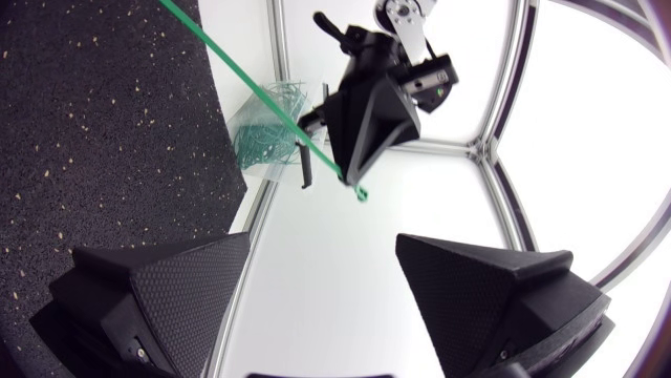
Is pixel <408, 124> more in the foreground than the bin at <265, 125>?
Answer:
yes
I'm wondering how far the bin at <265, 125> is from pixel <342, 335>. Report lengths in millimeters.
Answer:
about 464 mm
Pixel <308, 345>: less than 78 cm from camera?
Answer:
yes
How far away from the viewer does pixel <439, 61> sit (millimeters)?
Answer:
about 149 mm
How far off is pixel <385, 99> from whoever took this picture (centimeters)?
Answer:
about 16.7 cm
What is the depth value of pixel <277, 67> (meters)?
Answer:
about 0.685 m
